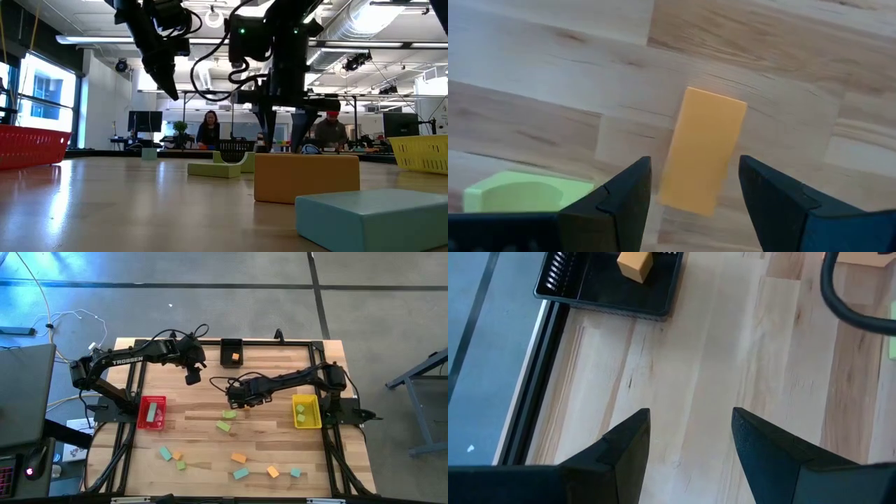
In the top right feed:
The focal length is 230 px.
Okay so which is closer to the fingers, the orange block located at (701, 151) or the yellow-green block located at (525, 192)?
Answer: orange block
